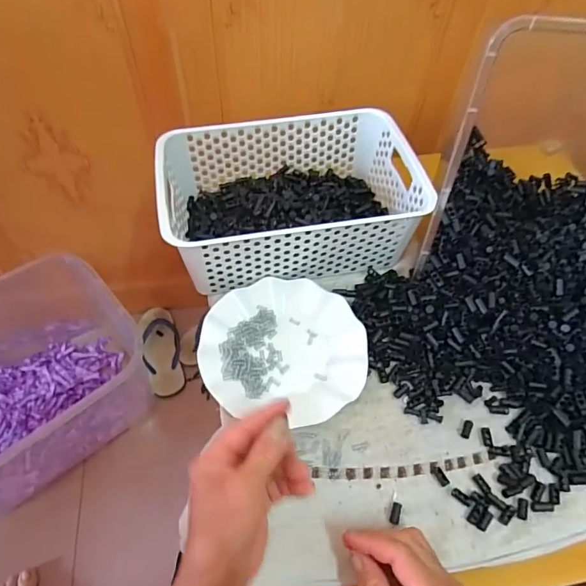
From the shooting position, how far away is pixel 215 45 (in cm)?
60.3

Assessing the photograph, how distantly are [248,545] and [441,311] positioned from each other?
320mm

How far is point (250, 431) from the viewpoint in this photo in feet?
1.125

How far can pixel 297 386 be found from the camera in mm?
468

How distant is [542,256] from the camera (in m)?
0.488

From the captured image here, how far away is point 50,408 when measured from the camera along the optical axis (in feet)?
2.895

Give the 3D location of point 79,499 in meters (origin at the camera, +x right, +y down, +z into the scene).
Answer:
(-0.428, 0.415, 0.832)

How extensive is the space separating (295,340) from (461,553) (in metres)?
0.263

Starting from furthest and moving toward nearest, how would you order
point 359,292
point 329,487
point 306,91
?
point 306,91, point 359,292, point 329,487

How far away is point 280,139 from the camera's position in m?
0.589

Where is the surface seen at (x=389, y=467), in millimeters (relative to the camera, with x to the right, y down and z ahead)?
(97, 175, 425)

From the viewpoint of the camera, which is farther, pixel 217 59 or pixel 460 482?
pixel 217 59

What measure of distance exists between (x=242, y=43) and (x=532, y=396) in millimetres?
583

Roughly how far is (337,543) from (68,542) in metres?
0.674

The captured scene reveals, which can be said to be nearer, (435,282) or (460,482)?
(460,482)

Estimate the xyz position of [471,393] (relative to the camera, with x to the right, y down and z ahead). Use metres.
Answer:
(0.196, 0.111, 0.470)

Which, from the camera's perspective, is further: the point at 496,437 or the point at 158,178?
the point at 158,178

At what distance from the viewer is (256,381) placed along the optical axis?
0.466 meters

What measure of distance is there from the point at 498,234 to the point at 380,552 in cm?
36.2

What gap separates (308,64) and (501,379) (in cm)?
51.4

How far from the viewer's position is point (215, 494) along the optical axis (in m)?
0.298

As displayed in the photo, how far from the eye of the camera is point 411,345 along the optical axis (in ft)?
1.602

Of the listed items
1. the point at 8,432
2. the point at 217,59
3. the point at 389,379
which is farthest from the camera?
the point at 8,432
